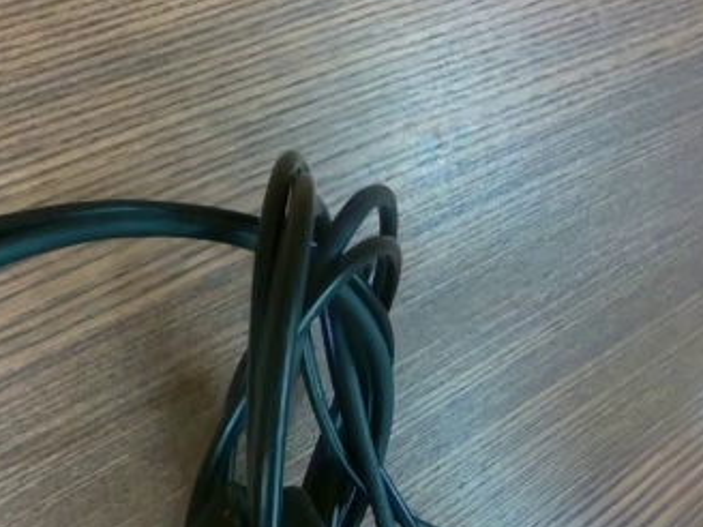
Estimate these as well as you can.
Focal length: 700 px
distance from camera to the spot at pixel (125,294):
6 in
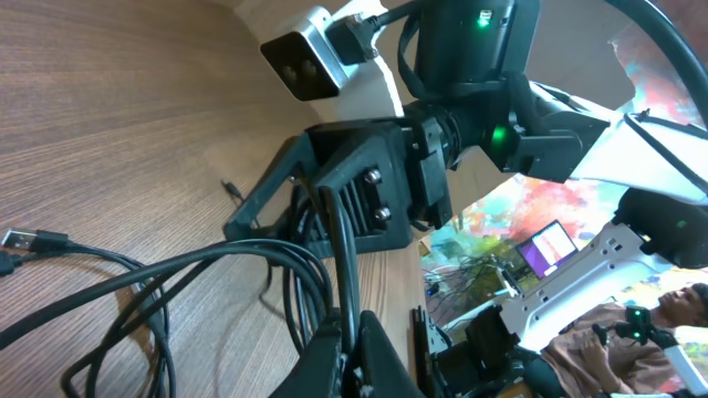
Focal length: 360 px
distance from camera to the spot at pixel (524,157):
10 in
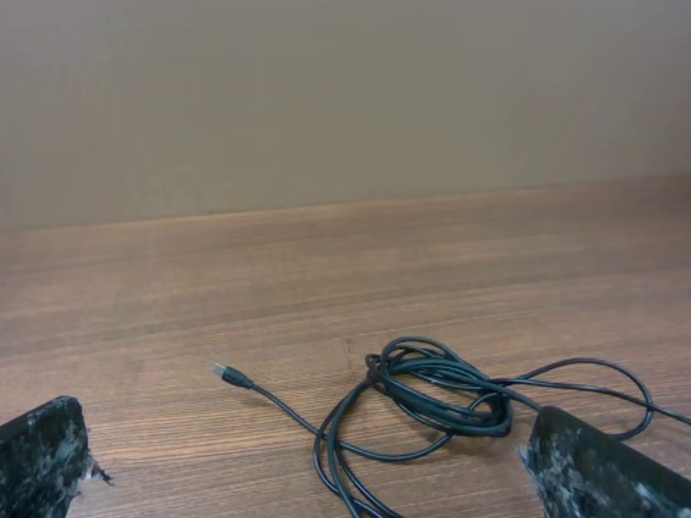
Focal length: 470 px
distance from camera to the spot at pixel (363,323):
16 in
